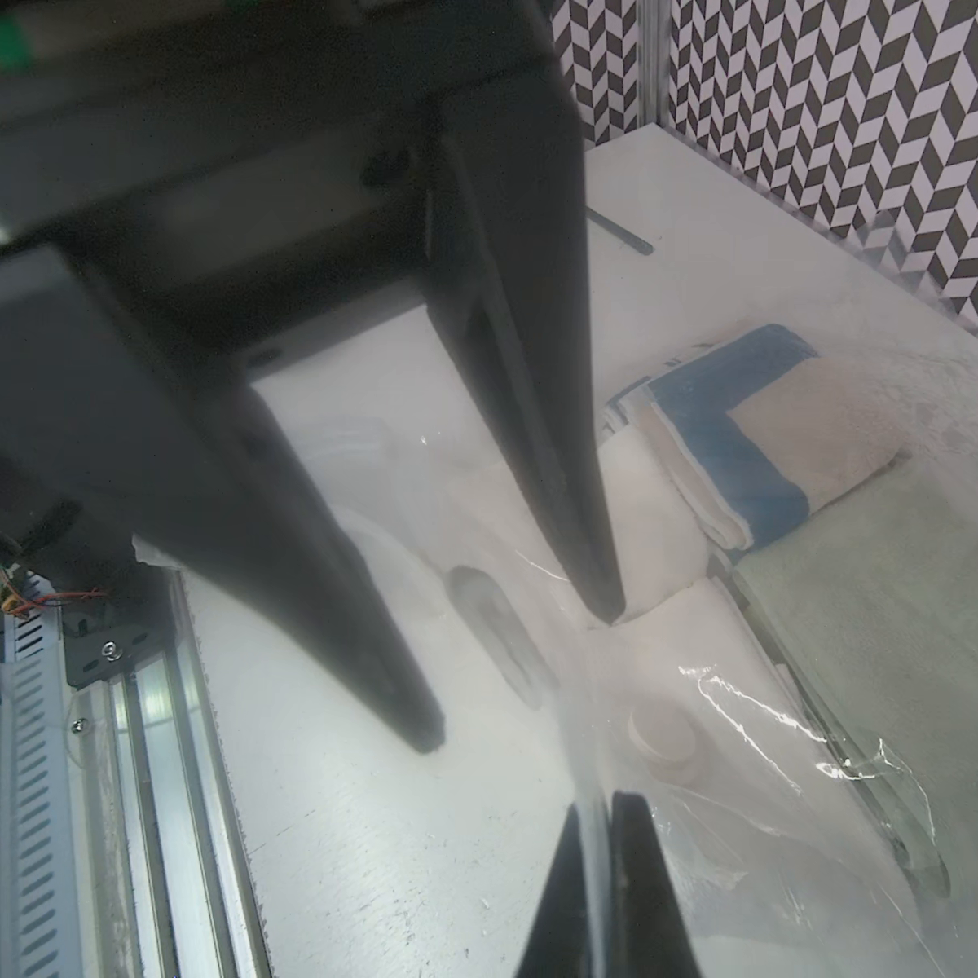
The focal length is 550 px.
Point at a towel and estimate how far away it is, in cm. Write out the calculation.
Location: (758, 419)
Opposite edges: (697, 349), (823, 505)
Span in the image = sqrt((823 - 697)^2 + (505 - 349)^2) = 201 px
Actual span: about 17.1 cm
Depth = focal length * actual span / span in the image = 550 * 17.1 / 201 = 46.8 cm
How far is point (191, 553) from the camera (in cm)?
7.2
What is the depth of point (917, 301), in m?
0.553
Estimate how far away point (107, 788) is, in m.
0.352
